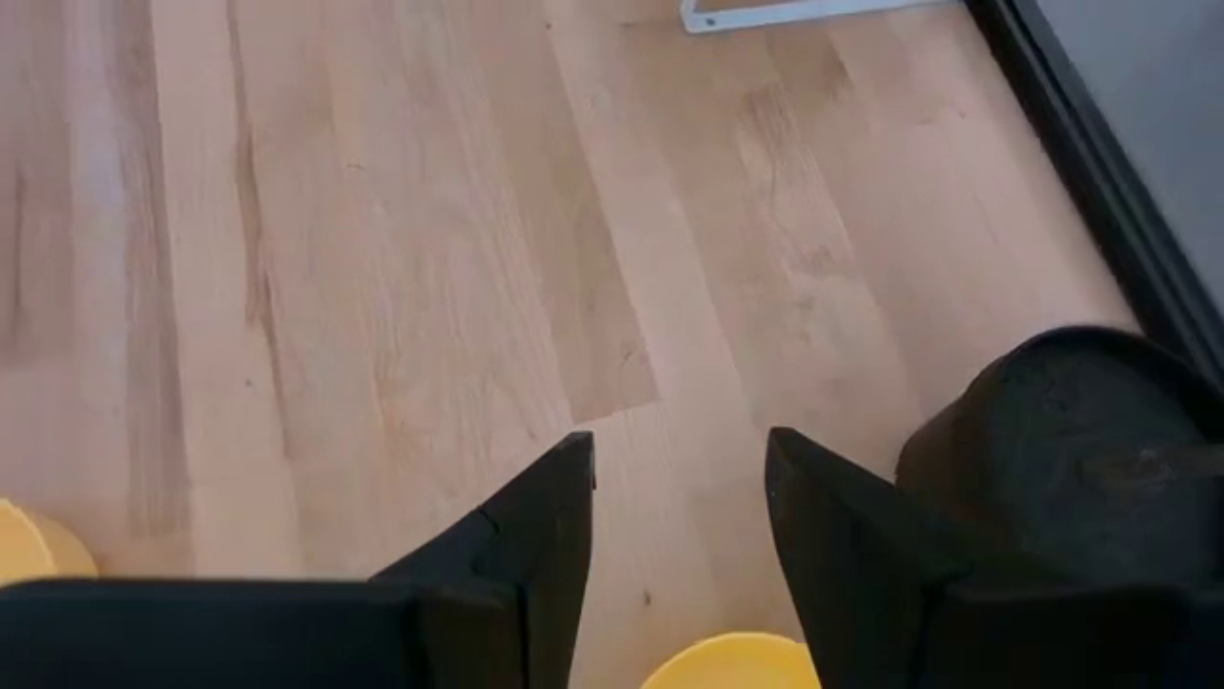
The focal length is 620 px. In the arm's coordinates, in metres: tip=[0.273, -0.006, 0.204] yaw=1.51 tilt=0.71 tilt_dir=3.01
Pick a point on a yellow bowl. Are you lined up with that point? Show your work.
Yellow bowl: at (758, 661)
Spot straight below the gripper: (612, 532)
Error right in the image ~ 0.060 m
Error up in the image ~ -0.054 m
Image right, in the arm's axes = (cos(yaw), sin(yaw)) = (cos(1.51), sin(1.51)) = (0.061, 0.998)
Image up, in the arm's axes = (-sin(yaw), cos(yaw)) = (-0.998, 0.061)
Move = error right * image right + error up * image up = 0.060 * (0.061, 0.998) + (-0.054) * (-0.998, 0.061) = (0.058, 0.057) m
New position = tip + move = (0.273, -0.006) + (0.058, 0.057) = (0.331, 0.051) m
Distance to move = sqrt(0.058**2 + 0.057**2) = 0.081 m
Lined up (within 0.02 m)? 0.081 >= 0.02, so no
